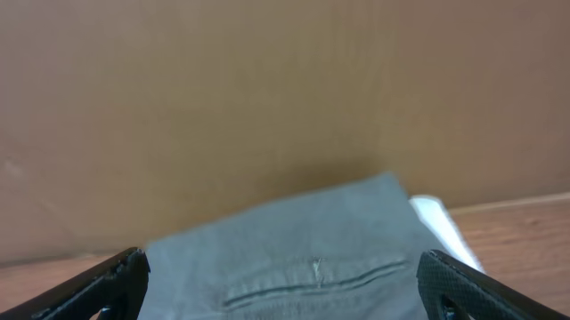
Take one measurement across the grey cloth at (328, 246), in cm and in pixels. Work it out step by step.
Physical size ≈ 26.1 cm
Opposite edges: (149, 246), (441, 246)
Apparent size = 441 - 149 = 292 px
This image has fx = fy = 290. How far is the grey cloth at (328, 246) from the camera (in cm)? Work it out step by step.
Depth = focal length · physical size / apparent size = 290 · 26.1 / 292 = 25.9 cm
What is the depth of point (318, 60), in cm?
25.6
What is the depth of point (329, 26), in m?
0.24
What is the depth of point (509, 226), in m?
0.34
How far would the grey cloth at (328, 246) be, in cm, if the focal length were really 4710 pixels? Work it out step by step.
Depth = focal length · physical size / apparent size = 4710 · 26.1 / 292 = 421.0 cm
